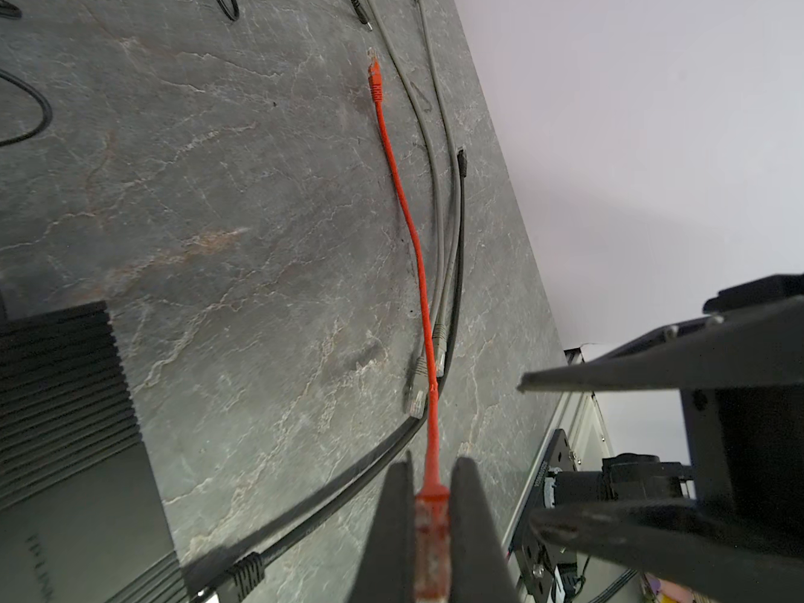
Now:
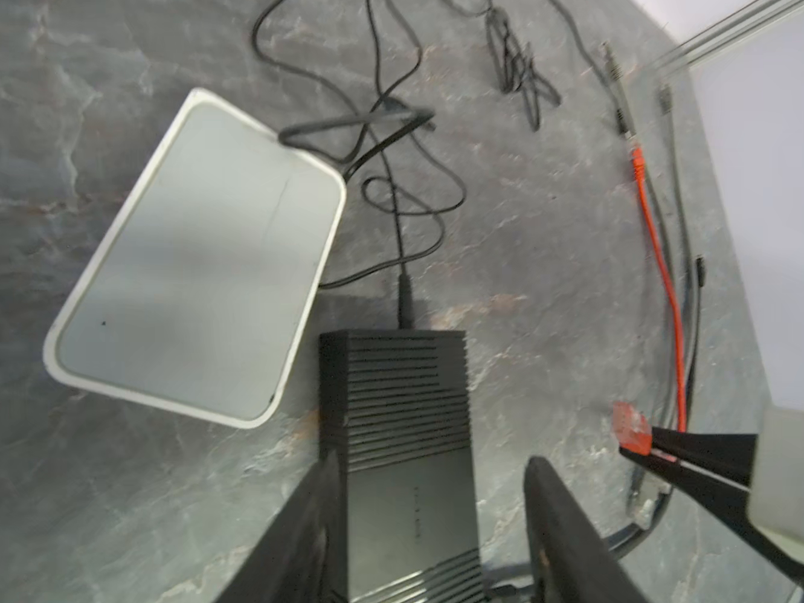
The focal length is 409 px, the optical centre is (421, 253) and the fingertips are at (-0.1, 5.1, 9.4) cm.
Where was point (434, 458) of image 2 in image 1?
[67, 484]
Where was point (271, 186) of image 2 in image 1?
out of view
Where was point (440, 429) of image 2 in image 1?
[73, 444]
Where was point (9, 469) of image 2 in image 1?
out of view
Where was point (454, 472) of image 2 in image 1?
[112, 484]
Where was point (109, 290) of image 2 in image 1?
out of view
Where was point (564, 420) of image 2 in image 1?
[318, 349]
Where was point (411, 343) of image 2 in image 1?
out of view
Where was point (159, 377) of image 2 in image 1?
out of view
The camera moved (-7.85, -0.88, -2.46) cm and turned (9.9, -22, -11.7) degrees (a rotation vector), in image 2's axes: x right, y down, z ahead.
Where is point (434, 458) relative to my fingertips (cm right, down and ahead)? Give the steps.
Same point in image 1: (67, 484)
Lens distortion: small
Corrected for the turn = (67, 484) rotated by (-9.9, 22, 11.7) degrees = (226, 464)
Disparity in x = 226 − 434 = -208 px
Pixels from centre = 226 − 421 = -195 px
Depth = (focal length × move right − pixels from centre × move ahead) ÷ disparity = (409 × (-7.85) − (-195) × (-2.46)) ÷ (-208) = (-3210.65 − 479.7) ÷ (-208) = -3690.35 ÷ (-208) = 17.7 cm
Right of the camera ≈ 0.5 cm
Down from the camera ≈ 8.3 cm
Offset = (right, down, depth) − fingertips = (0.5, 8.3, 17.7) − (-0.1, 5.1, 9.4) = (0.6, 3.2, 8.3) cm
Between the fingers? no
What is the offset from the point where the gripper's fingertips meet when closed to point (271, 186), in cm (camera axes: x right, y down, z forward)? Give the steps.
Same point in image 1: out of view, so can't triangulate
Depth ≈ 16.4 cm
Right of the camera ≈ -6.0 cm
Down from the camera ≈ -2.5 cm
Offset = (right, down, depth) − fingertips = (-6.0, -2.5, 16.4) − (-0.1, 5.1, 9.4) = (-5.9, -7.6, 7.0) cm
Between the fingers? no
